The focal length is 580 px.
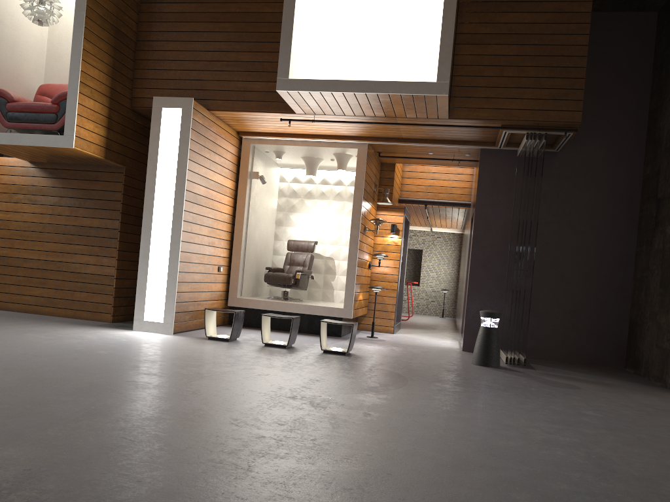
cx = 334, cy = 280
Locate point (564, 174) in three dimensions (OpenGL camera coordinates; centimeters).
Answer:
(333, 153, -841)

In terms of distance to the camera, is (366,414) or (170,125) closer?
(366,414)

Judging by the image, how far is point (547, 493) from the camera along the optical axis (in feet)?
9.11

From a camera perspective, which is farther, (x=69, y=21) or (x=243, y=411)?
(x=69, y=21)

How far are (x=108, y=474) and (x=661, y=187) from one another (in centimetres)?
737

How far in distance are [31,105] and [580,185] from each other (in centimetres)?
750

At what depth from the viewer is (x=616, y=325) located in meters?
8.25

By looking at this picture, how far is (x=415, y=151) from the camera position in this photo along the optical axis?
931 centimetres

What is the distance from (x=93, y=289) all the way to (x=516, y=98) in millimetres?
6281

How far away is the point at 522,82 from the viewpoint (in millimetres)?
7181

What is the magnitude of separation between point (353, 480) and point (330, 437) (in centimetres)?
69

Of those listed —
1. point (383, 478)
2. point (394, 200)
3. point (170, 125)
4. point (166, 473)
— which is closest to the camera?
point (166, 473)

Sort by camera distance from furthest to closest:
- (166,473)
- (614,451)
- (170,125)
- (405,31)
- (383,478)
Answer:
(405,31)
(170,125)
(614,451)
(383,478)
(166,473)

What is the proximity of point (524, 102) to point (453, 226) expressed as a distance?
8.06 metres

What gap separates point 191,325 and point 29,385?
13.2 ft

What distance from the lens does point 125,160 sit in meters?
8.19

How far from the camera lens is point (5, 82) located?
7821mm

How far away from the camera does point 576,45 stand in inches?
279

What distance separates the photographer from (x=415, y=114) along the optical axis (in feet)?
23.9

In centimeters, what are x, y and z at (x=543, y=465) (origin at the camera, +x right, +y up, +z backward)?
(116, -103, -323)

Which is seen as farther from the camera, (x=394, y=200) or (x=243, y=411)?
(x=394, y=200)

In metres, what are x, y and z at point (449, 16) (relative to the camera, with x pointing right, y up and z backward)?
(1.27, 2.93, -6.44)

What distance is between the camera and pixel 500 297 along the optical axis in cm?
856
